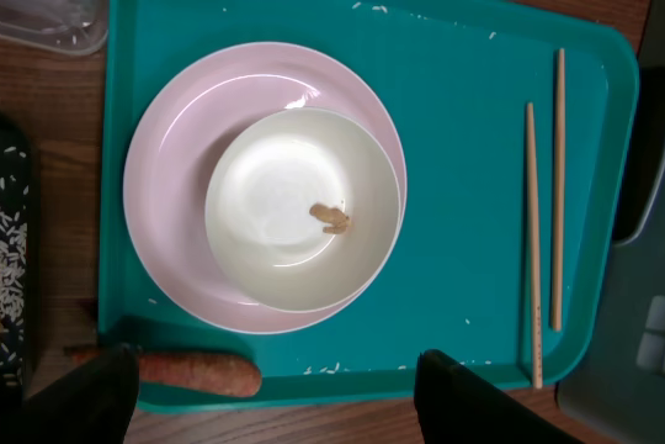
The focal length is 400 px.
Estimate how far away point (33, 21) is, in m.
0.229
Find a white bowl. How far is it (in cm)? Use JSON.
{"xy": [306, 159], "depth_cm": 27.2}
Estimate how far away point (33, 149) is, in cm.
24.0
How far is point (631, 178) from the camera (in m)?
0.341
